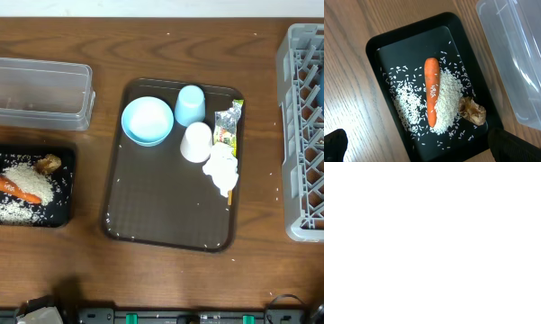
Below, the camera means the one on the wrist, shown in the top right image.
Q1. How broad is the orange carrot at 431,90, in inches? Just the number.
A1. 1

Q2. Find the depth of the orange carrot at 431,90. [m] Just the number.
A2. 0.29

